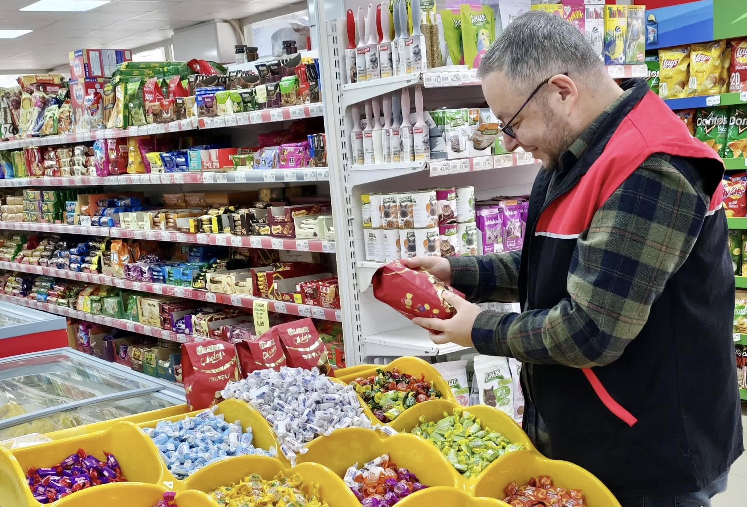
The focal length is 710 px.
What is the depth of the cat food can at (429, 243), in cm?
293.0
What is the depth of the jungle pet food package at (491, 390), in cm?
324.0
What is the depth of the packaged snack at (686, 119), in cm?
453.5
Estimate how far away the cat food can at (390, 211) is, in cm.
303.7
